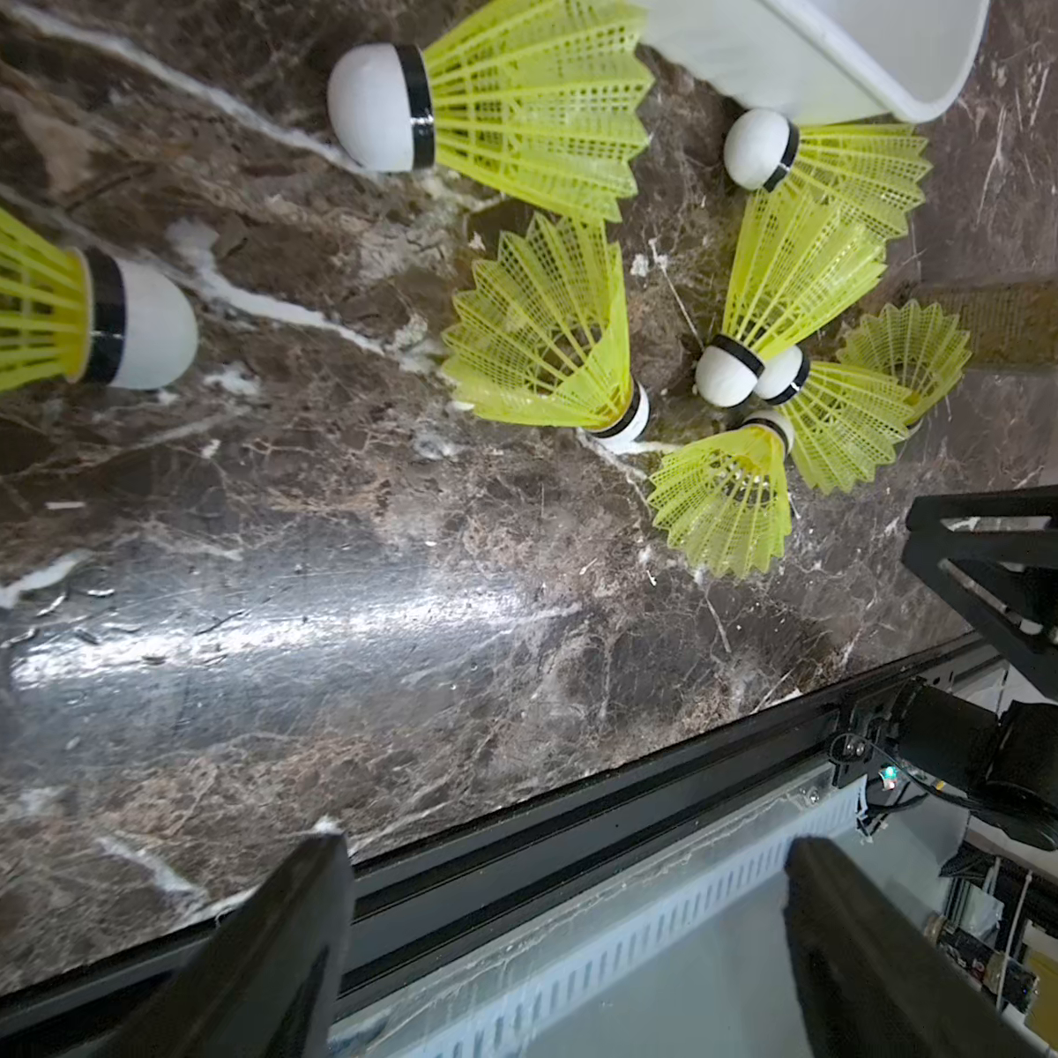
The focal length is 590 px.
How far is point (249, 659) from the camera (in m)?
0.181
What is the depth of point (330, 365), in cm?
17.7
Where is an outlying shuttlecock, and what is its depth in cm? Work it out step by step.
Pixel: (717, 497)
Edge pixels: (717, 575), (721, 434)
Span in pixels = sqrt((721 - 717)**2 + (575 - 434)**2) = 141 px
Physical span ~ 6.1 cm
Distance = focal length * physical span / span in pixels = 590 * 6.1 / 141 = 25.5 cm
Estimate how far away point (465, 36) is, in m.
0.154
